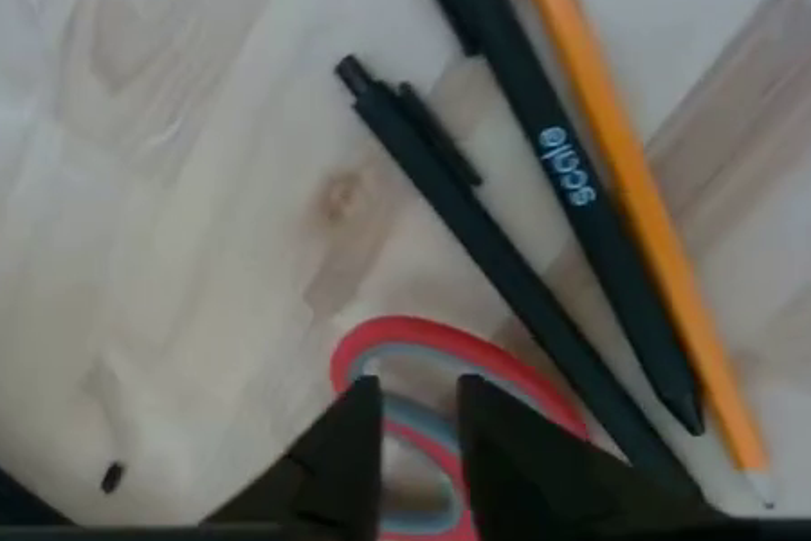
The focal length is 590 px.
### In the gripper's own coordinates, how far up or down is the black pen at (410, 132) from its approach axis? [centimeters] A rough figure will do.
up: 4 centimeters

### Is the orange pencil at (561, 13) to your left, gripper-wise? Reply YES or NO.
NO

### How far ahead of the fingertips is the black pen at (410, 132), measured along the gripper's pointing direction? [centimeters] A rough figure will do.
5 centimeters

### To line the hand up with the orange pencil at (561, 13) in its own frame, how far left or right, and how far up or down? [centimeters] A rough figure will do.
right: 3 centimeters, then up: 7 centimeters

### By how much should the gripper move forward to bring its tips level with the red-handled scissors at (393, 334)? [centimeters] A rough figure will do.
4 centimeters

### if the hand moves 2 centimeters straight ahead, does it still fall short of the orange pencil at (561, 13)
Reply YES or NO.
YES

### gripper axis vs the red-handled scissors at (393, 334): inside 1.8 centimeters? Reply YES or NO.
YES

